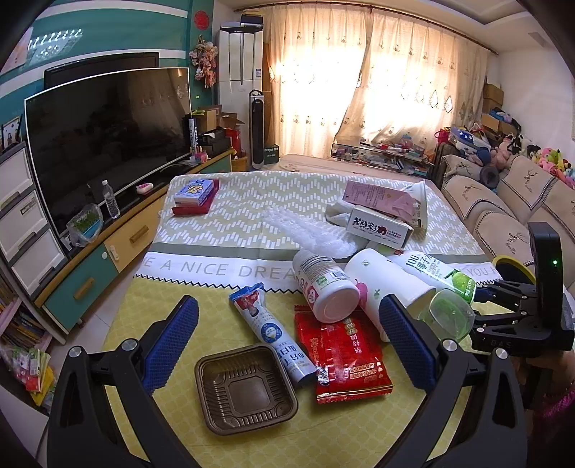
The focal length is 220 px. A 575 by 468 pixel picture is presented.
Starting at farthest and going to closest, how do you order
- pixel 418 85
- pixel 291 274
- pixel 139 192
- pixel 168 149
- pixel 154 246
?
pixel 418 85 > pixel 168 149 > pixel 139 192 > pixel 154 246 > pixel 291 274

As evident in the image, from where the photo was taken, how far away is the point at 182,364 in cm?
16.5

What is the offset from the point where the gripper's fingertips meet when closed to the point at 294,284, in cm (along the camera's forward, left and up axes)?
(12.2, -1.0, -1.9)

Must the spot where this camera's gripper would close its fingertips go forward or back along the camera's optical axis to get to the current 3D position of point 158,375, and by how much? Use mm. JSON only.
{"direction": "back", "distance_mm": 71}

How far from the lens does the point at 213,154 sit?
179.8 cm

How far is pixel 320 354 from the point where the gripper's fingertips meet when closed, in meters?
0.08

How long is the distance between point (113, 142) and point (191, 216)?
50.95 inches

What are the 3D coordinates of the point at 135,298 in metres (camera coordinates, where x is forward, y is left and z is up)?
(0.218, 0.183, -0.074)

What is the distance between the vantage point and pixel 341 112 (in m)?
2.35

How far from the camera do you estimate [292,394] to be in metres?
0.13

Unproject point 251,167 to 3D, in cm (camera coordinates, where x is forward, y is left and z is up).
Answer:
(237.9, 37.5, 77.8)

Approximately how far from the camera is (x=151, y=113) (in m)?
1.24

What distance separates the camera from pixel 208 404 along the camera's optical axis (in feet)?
0.41

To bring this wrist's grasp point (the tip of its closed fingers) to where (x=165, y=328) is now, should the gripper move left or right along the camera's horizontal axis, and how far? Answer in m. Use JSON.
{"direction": "left", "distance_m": 0.049}

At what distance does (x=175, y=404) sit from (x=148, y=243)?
1.36m

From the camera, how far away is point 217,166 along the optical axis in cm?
185.4

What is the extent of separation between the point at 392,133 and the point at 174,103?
7.994 feet

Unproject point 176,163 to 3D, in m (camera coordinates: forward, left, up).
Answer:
(1.605, 0.896, 0.611)

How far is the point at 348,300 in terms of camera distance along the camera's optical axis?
190mm

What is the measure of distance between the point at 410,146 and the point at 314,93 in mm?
1352

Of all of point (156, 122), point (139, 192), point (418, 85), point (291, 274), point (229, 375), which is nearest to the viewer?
point (229, 375)

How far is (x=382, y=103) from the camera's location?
2150 mm

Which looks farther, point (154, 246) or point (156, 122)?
point (156, 122)

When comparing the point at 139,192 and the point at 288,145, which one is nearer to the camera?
the point at 139,192

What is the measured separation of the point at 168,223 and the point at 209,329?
0.23m

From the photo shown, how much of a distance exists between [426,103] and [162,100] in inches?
111.11

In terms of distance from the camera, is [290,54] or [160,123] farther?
[290,54]
